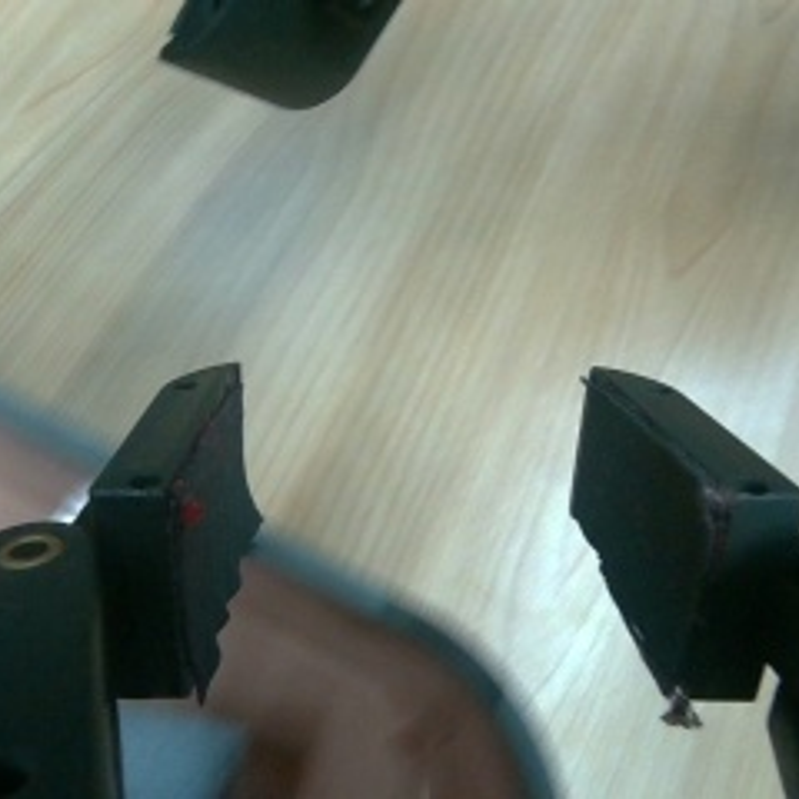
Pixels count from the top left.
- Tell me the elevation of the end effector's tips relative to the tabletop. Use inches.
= 3.8
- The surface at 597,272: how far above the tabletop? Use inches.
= 0.0
